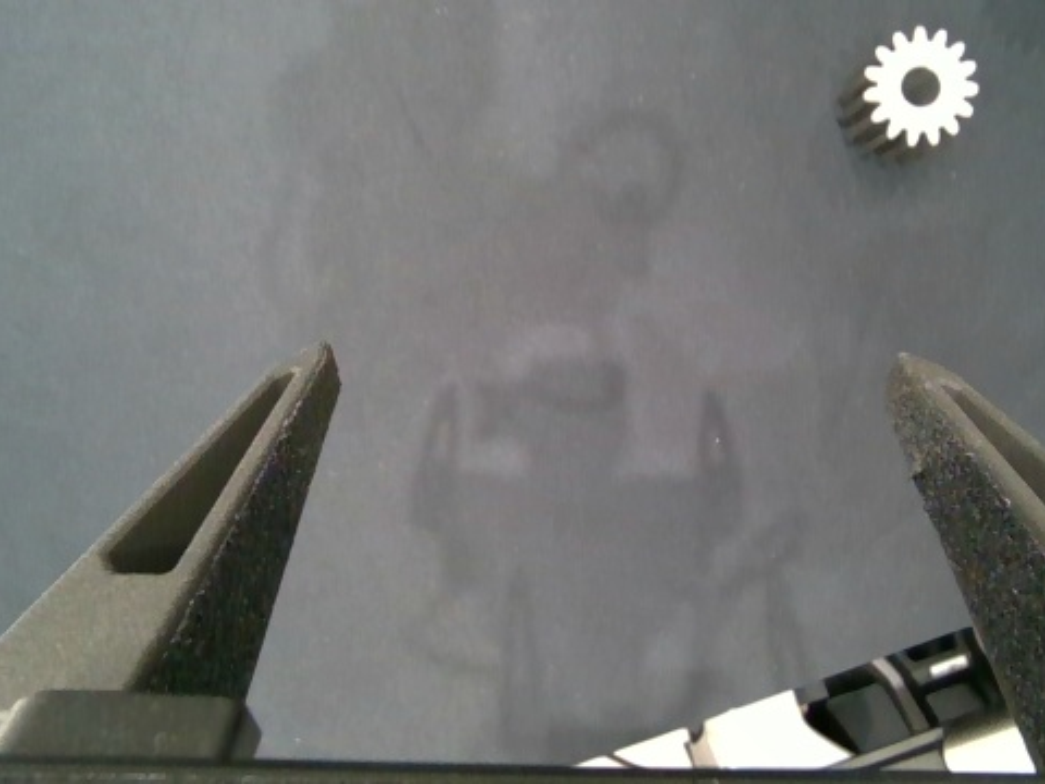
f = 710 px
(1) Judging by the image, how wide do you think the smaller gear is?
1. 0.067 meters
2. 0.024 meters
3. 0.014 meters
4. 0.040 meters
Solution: 4
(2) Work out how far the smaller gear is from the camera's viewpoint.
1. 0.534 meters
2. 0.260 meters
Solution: 2
